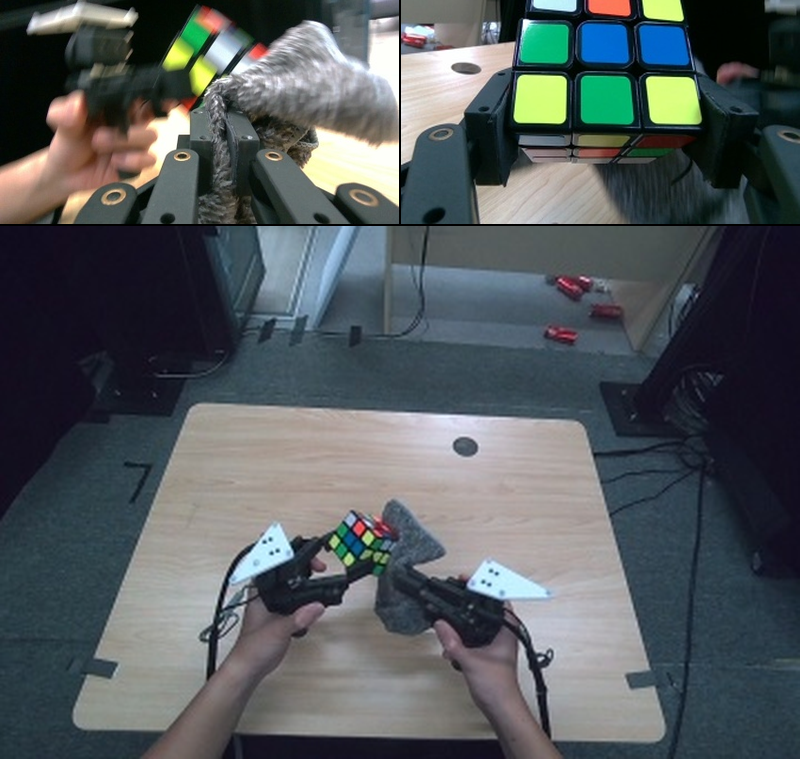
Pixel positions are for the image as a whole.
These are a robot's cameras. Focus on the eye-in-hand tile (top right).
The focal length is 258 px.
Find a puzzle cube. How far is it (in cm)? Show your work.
Pixel: (606, 66)
Edge pixels: (514, 67), (694, 71)
Size in the image = √((694 − 514)² + (71 − 67)²) = 180 px
Physical size ≈ 6.1 cm
Distance = focal length × physical size / size in the image = 258 × 6.1 / 180 = 8.7 cm
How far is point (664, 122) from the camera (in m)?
0.08
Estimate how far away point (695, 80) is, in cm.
8.6
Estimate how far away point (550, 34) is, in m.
0.09
